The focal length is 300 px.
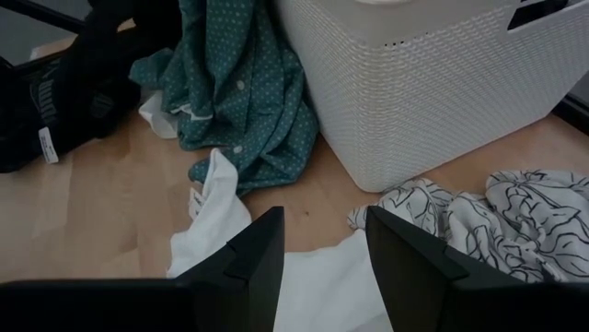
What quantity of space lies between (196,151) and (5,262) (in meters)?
0.253

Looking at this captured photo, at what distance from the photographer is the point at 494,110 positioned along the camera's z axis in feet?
0.940

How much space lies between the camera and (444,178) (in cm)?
33.3

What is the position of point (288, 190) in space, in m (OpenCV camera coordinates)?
(-0.012, 0.027, 0.356)

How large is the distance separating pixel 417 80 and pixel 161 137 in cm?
37.5

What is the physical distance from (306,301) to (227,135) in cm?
22.4

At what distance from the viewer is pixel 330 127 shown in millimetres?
332

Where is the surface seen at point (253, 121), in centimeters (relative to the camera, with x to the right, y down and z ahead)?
(-5.0, -5.1, 33.0)

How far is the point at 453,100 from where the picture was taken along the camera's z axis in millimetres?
239

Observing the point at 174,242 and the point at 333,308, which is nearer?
the point at 333,308

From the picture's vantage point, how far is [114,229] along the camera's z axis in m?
0.356

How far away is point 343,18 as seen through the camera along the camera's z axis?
0.186 metres

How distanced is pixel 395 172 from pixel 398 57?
0.147 meters

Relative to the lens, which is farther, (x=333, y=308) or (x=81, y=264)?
(x=81, y=264)

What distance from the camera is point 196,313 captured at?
1.44 inches

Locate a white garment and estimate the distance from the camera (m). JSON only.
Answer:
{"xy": [216, 217], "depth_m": 0.293}

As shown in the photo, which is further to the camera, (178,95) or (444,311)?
(178,95)

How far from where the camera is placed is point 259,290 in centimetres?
6.8
